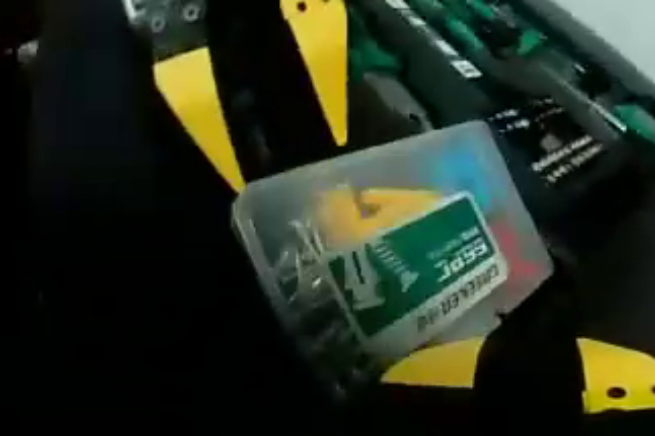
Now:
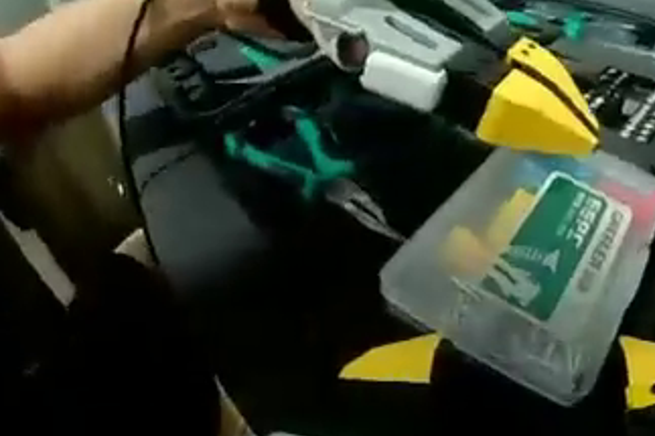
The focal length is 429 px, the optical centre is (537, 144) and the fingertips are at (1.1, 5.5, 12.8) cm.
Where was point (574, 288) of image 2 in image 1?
[412, 321]
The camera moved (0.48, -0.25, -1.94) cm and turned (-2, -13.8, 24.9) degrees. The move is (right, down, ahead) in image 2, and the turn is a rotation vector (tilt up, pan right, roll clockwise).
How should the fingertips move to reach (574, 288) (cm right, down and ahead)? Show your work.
Same point in image 1: (412, 321)
Lens distortion: too large to triangulate
Depth by eye ≈ 14.0 cm
Right of the camera ≈ 1.3 cm
Down from the camera ≈ 4.9 cm
Offset = (right, down, depth) - fingertips = (1.3, 4.9, 14.0) - (1.1, 5.5, 12.8) = (0.2, -0.6, 1.2) cm
Would closing now pinch that exact spot? maybe
